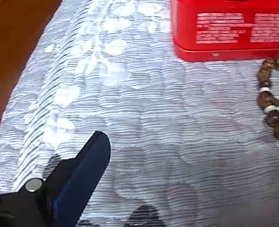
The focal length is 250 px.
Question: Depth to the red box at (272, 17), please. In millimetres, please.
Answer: Roughly 150 mm

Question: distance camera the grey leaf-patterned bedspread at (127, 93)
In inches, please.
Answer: Roughly 7.3 in

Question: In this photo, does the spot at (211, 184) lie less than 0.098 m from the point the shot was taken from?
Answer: No

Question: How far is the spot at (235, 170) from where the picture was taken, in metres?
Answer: Roughly 0.141 m

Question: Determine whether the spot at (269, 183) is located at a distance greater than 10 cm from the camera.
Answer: Yes

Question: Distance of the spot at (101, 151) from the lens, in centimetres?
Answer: Roughly 11.3 cm

